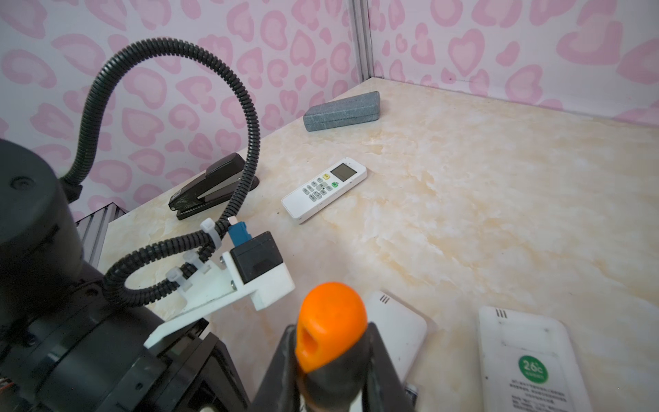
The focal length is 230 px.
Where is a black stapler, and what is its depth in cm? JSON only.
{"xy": [193, 199], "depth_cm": 40.1}
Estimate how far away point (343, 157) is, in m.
0.41
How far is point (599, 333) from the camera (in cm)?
16.9
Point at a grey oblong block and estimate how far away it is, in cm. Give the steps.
Pixel: (358, 109)
Edges: (303, 122), (379, 104)
Apparent size = √((379 - 303)² + (122 - 104)²) = 78 px
Actual size ≈ 16.0 cm
Depth = focal length × actual size / apparent size = 230 × 16.0 / 78 = 47.2 cm
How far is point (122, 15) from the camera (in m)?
0.41
